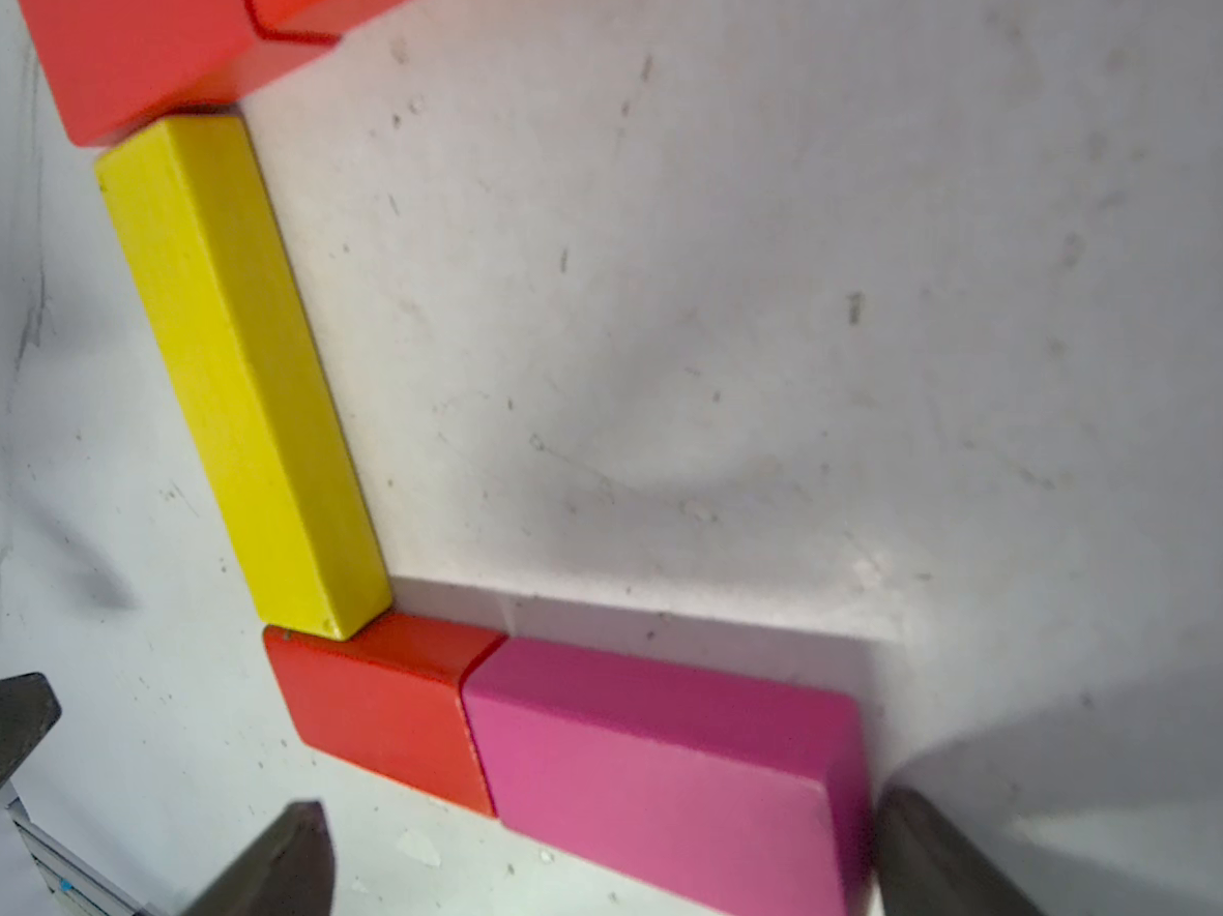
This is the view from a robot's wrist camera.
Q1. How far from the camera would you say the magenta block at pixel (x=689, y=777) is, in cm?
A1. 9.4 cm

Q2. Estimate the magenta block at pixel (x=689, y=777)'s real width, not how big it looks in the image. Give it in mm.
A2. 31 mm

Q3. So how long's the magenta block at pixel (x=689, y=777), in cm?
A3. 6.2 cm

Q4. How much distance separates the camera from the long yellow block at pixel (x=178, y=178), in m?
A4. 0.111 m

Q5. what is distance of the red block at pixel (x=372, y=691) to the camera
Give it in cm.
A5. 13.2 cm

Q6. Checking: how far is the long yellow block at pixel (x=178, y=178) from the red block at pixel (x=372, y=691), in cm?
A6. 8.9 cm

